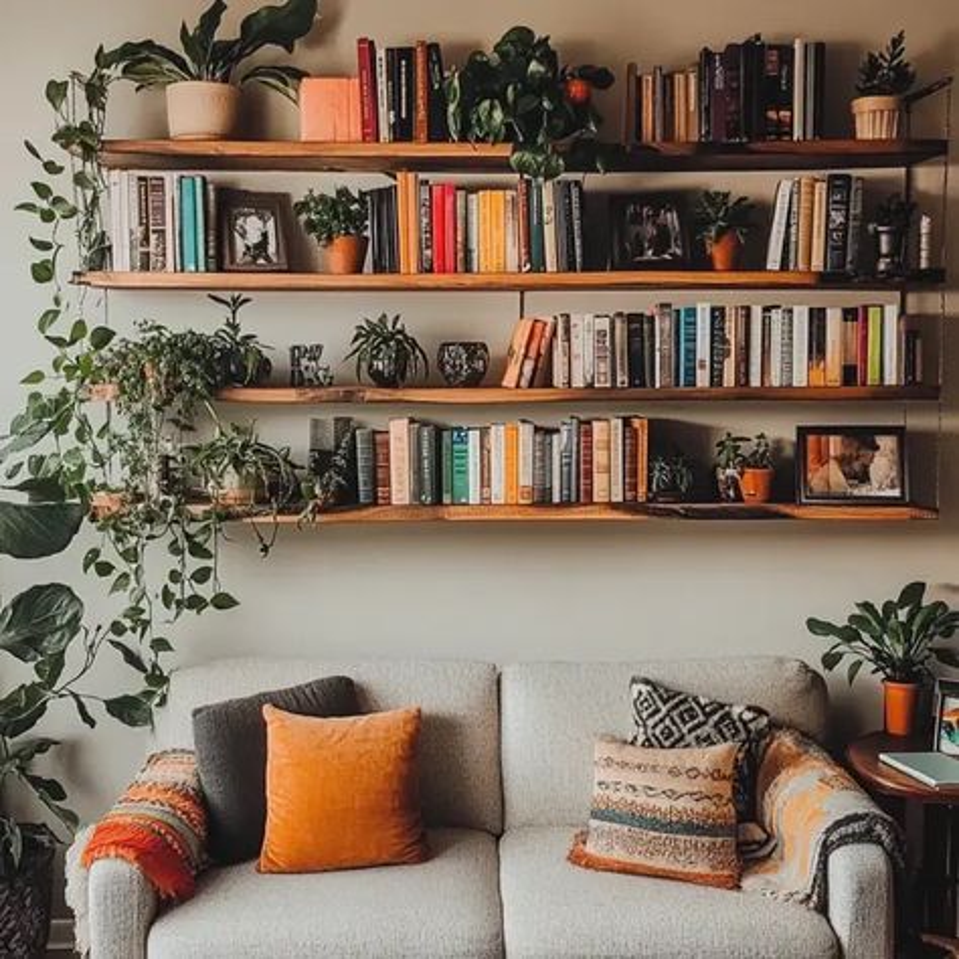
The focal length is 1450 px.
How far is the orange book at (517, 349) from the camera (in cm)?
368.6
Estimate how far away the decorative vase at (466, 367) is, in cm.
371.1
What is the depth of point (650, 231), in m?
3.709
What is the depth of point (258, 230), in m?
3.727
